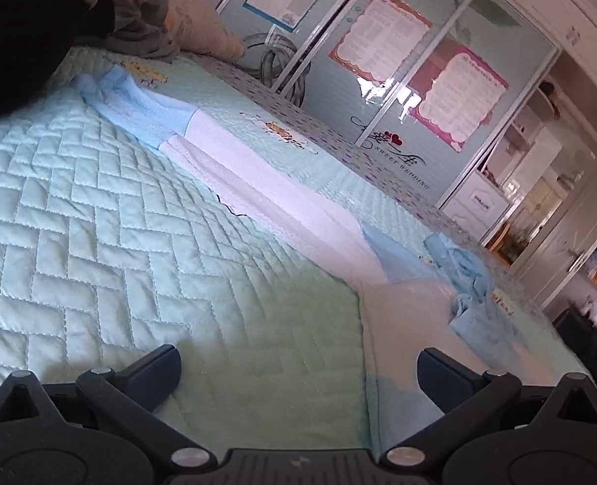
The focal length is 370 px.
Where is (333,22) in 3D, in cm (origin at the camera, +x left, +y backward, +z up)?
(-23.8, -218.6, 150.1)

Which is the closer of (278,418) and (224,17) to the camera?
(278,418)

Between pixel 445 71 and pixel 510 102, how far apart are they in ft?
1.669

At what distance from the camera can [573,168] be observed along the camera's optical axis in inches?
127.19

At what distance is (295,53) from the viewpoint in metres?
2.295

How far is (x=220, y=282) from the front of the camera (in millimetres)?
221

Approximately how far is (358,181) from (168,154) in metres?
0.523

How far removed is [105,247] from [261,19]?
2.583 m

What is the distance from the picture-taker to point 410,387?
23.7 centimetres

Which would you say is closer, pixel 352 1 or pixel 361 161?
pixel 361 161

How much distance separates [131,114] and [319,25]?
7.528ft

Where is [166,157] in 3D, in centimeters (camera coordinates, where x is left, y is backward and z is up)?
(12.4, -32.8, 8.1)

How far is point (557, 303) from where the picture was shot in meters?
2.259

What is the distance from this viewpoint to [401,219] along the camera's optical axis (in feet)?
2.407

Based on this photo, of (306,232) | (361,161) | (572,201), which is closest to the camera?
(306,232)

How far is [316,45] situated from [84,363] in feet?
8.411

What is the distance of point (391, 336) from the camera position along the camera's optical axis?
0.933 ft

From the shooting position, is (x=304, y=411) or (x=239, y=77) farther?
(x=239, y=77)

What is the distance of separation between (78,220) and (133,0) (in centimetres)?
81.3

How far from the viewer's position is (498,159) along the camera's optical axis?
106.24 inches

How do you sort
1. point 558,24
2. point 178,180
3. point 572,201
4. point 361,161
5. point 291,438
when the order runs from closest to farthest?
point 291,438, point 178,180, point 361,161, point 558,24, point 572,201

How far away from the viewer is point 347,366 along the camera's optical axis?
22.8 cm

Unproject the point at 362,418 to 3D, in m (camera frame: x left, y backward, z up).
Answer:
(-0.037, -0.193, -0.101)
